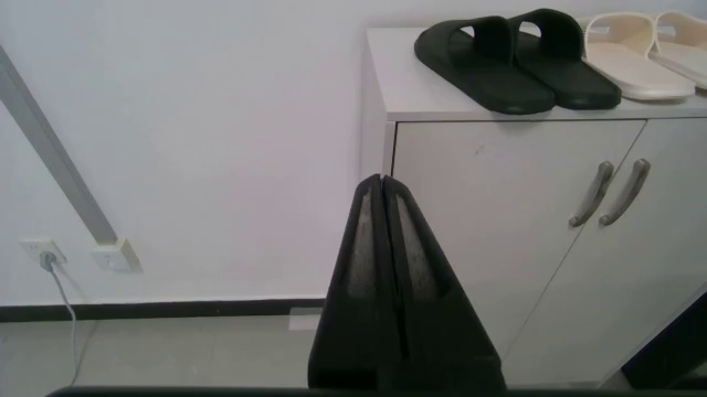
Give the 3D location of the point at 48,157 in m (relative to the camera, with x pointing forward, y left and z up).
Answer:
(0.589, 0.506, 0.074)

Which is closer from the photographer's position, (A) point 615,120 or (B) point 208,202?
(A) point 615,120

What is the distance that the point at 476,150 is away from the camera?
0.334 m

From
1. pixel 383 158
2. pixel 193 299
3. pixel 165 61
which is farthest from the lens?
pixel 193 299

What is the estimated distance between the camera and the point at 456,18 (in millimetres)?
512

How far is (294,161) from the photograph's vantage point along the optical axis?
0.637 metres

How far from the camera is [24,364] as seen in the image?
32.50 inches

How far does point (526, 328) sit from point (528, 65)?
41.2 cm

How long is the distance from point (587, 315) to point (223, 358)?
764mm

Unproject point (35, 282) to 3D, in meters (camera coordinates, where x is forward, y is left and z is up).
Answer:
(0.810, 0.725, -0.187)

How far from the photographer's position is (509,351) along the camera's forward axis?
0.617 m

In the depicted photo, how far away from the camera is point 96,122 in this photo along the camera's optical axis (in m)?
0.572

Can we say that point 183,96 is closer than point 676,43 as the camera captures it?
No

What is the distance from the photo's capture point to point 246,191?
67.4 centimetres

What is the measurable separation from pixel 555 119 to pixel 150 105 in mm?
560

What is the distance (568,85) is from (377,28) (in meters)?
0.283

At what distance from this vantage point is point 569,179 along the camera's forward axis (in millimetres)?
368

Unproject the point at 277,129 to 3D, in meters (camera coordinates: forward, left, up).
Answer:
(0.597, 0.123, 0.121)

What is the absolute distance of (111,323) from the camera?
0.893 m

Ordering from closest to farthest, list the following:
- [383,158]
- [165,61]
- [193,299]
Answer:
[383,158]
[165,61]
[193,299]

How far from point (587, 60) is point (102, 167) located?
29.15 inches

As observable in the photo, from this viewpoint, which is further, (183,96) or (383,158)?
(183,96)

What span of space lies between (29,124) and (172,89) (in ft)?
0.773
